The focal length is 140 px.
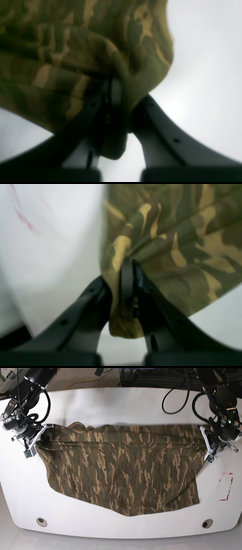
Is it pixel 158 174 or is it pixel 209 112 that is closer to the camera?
pixel 158 174

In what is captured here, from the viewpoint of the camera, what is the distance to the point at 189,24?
0.228 m

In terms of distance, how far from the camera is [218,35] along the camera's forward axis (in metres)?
0.237

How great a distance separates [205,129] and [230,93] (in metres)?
0.080

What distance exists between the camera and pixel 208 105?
24.8cm

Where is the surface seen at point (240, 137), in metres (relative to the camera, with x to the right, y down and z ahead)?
(0.228, 0.088, 0.256)

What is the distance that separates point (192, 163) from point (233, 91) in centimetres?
27.5

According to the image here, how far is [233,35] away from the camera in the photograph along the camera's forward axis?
0.241m

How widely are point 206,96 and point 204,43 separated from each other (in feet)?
0.304

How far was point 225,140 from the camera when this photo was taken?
0.254 metres

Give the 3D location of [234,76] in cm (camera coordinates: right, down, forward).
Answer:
(20.7, -2.7, 24.8)

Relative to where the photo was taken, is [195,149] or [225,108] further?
[225,108]

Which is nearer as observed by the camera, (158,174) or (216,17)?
(158,174)

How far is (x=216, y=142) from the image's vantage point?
0.826ft

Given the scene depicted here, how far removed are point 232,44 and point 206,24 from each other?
0.198 ft

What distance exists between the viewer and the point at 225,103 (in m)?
0.250

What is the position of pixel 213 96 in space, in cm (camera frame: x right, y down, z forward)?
(16.7, 1.0, 24.7)

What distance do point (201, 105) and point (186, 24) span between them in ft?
0.467

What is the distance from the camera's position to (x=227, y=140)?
254 mm

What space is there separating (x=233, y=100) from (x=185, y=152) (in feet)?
0.889

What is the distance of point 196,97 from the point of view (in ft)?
0.799
